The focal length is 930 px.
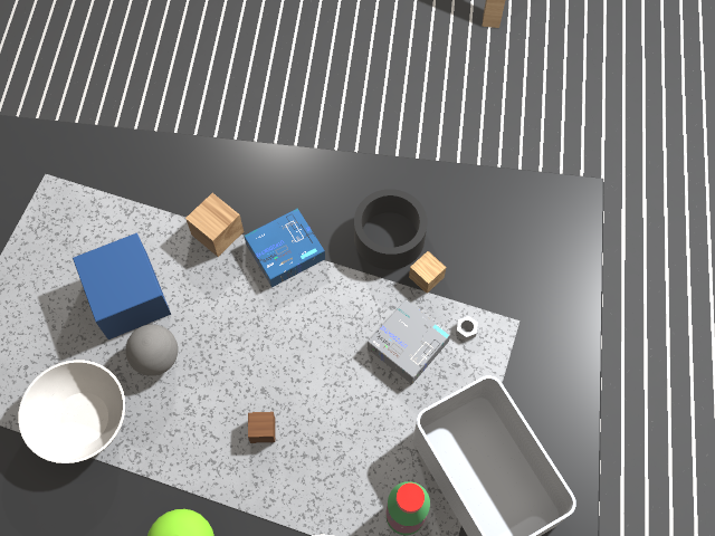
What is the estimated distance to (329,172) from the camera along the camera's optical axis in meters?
1.29

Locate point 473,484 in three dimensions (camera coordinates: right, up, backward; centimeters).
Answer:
(13.8, -25.8, -110.9)

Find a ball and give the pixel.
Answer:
(151, 350)

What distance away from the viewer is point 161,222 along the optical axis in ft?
4.12

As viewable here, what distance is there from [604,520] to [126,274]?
1.26 metres

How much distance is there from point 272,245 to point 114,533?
1.321 feet

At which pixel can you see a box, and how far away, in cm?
[408,342], 115.7 cm

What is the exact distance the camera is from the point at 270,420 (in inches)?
43.83

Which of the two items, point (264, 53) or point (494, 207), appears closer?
point (494, 207)

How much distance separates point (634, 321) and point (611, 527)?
479 mm

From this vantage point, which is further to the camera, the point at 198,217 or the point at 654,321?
the point at 654,321

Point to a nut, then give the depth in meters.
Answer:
(468,322), 1.189 meters

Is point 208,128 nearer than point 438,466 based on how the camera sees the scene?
No

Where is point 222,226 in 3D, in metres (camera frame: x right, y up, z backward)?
(-0.174, 0.054, -1.199)

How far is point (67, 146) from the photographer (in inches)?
51.48

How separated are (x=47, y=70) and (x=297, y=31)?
66.7 cm

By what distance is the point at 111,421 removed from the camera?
113.4 centimetres

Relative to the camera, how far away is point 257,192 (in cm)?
127.8

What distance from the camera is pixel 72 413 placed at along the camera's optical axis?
45.00 inches

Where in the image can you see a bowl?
(72, 411)

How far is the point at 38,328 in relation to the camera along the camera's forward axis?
119.3 centimetres
